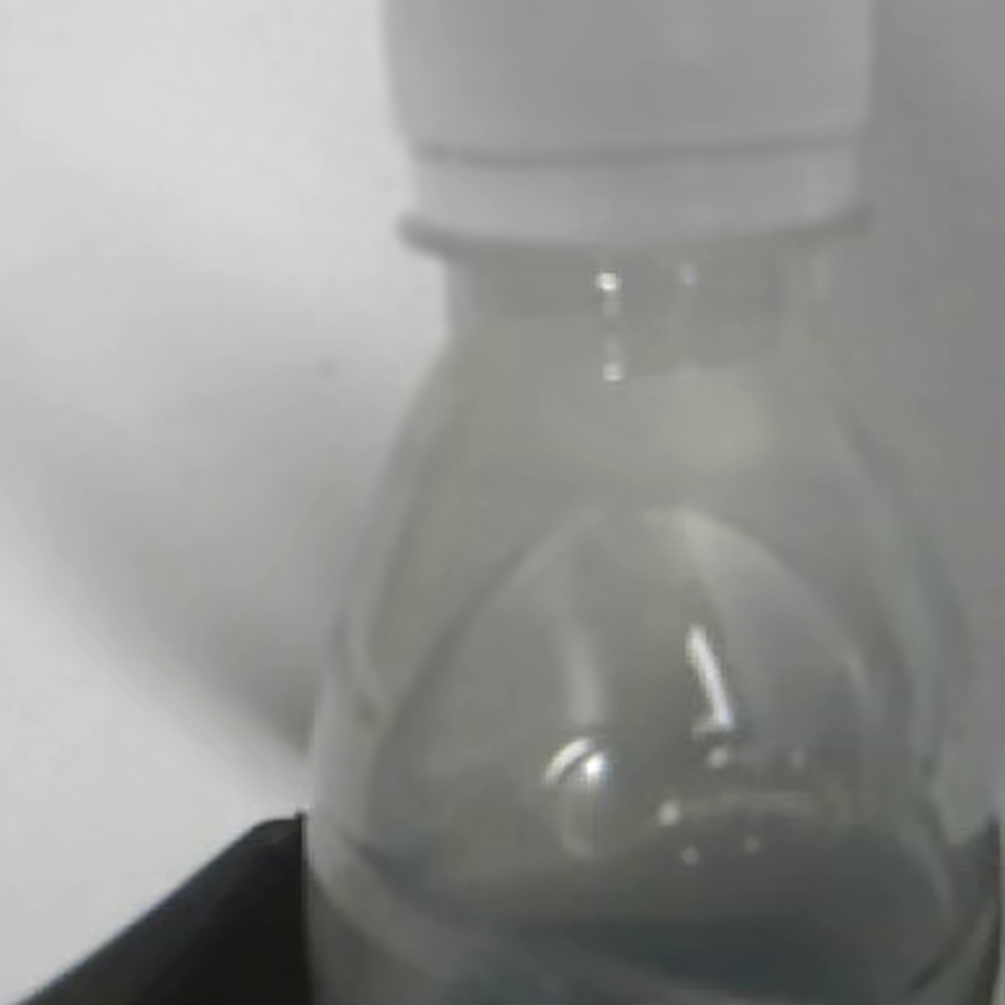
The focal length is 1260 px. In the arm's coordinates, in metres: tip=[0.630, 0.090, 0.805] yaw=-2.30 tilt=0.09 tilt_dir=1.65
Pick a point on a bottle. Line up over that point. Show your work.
Bottle: at (645, 776)
Spot straight below the gripper: (673, 845)
Gap right in the image ≈ -0.003 m
Gap up in the image ≈ 0.004 m
Image right, in the arm's axes = (cos(yaw), sin(yaw)) = (cos(-2.30), sin(-2.30)) = (-0.666, -0.746)
Image up, in the arm's axes = (-sin(yaw), cos(yaw)) = (0.746, -0.666)
Move = gap right × image right + gap up × image up = -0.003 × (-0.666, -0.746) + 0.004 × (0.746, -0.666) = (0.005, 0.000) m
New position = tip + move = (0.630, 0.090) + (0.005, 0.000) = (0.635, 0.090) m
Distance to move = √(0.005² + 0.000²) = 0.005 m
Lined up before moving (within 0.02 m)? 0.005 < 0.02, so yes
